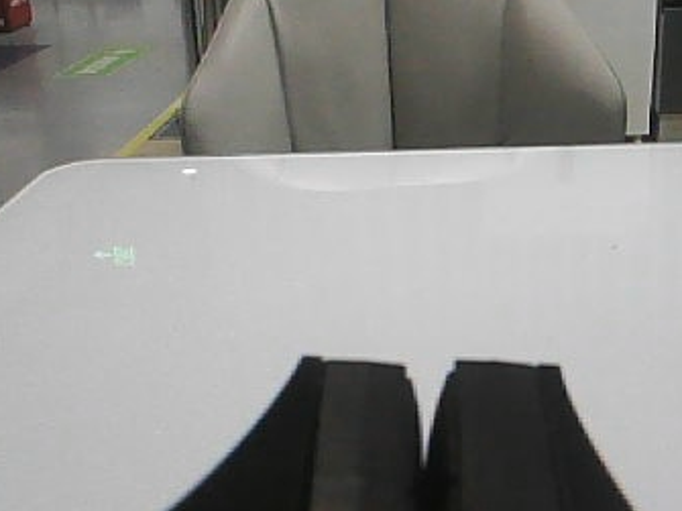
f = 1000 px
1. depth from camera for the point at (x=314, y=110)
The depth is 115 cm.
2. I need to know which is nearer the camera, the point at (x=434, y=92) or the point at (x=393, y=263).
That would be the point at (x=393, y=263).
3. i need the depth for the point at (x=296, y=3)
Somewhere near 113 cm.
4. Camera distance of the point at (x=294, y=220)?
The depth is 76 cm.
5. What depth would a depth sensor at the camera report for the point at (x=507, y=94)?
I'd estimate 112 cm.
6. Give me the range from the camera to the point at (x=367, y=137).
117 cm.
7. What is the direct line distance between the point at (x=434, y=92) and the point at (x=294, y=220)?
It comes to 46 cm.
